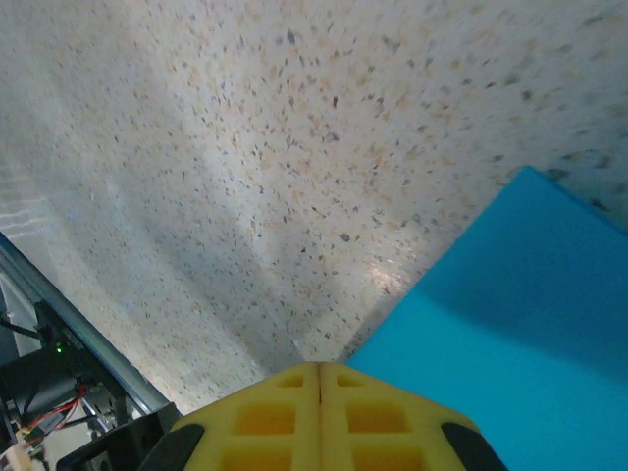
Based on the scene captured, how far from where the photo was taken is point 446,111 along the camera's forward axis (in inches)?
4.31

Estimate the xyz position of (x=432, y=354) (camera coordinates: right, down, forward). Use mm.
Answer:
(39, 38, 127)

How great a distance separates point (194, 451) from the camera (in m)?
0.06

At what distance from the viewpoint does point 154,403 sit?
1.041ft

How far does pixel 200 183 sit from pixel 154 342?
0.15 m

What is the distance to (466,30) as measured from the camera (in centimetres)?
10.1

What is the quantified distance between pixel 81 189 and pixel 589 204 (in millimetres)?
324

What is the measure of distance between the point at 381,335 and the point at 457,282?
0.128 ft

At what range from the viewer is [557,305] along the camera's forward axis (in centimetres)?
9.7

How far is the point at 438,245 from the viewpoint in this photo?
12.2 centimetres

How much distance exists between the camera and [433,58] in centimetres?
10.8

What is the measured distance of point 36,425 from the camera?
0.38m

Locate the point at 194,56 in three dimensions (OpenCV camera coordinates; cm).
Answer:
(-5.4, -8.3, 17.2)

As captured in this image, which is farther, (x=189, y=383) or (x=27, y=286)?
(x=27, y=286)

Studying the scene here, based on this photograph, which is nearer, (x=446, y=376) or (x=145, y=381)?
(x=446, y=376)

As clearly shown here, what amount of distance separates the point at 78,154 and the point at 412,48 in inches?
10.47

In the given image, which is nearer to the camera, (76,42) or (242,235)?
(242,235)
